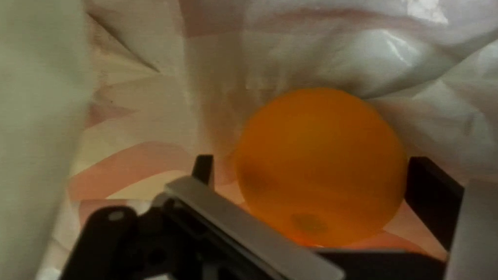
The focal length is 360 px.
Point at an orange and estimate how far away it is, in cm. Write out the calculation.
Pixel: (321, 159)
Opposite edges: (249, 119), (394, 214)
Size in the image = sqrt((394 - 249)^2 + (214 - 119)^2) = 173 px
True size: about 7.3 cm
Depth = focal length * true size / size in the image = 360 * 7.3 / 173 = 15.2 cm
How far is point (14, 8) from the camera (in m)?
0.161
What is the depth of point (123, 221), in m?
0.101
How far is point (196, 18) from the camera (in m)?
0.149
